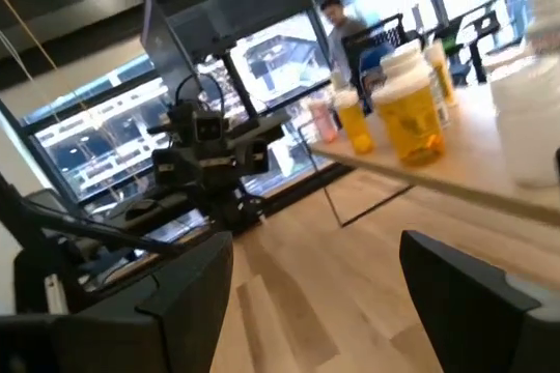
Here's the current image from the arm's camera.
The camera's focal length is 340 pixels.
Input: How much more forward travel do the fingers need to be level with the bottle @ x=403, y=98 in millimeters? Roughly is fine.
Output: 172
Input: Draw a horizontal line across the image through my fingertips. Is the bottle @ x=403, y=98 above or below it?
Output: above
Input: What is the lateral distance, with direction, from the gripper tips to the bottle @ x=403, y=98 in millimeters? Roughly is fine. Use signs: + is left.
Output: -78
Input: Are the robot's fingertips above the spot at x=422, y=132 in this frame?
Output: no
